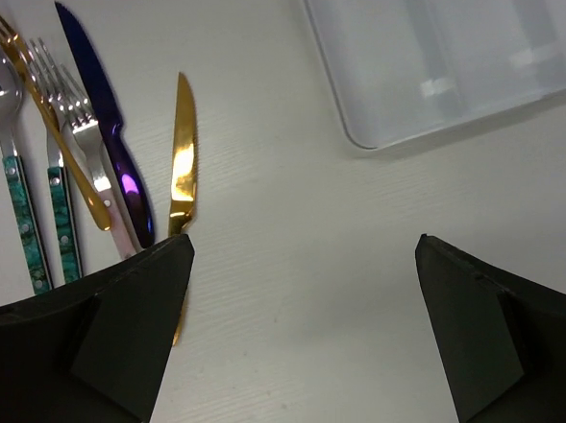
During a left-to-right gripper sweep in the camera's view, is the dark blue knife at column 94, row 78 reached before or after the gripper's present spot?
Before.
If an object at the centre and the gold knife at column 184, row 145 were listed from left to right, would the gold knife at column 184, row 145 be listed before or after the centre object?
Before.
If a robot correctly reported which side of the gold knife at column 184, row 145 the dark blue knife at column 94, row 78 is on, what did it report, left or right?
Left.
